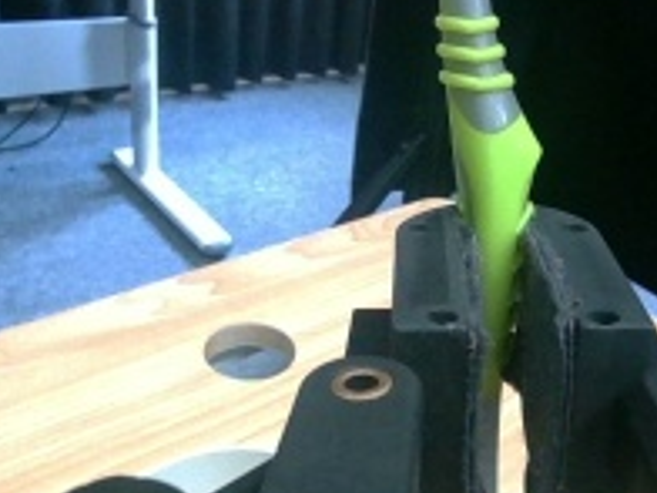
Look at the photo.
(1) For this image, determine the depth of the green handle at (491, 199).
Solution: About 0.10 m
(2) Figure out whether point (306, 75) or point (531, 350) is nearer the camera.
Solution: Point (531, 350)
(3) Where along the depth axis is point (655, 11), counting from the camera?
Solution: About 1.15 m
(4) Estimate the real-world distance between the green handle at (491, 199) and point (655, 11).
Solution: About 1.24 m
(5) Which is the more faraway one, point (397, 125) or point (340, 132)?
Solution: Point (340, 132)
(6) Find the real distance, not the image one, between point (397, 125) and point (497, 296).
Solution: About 1.36 m
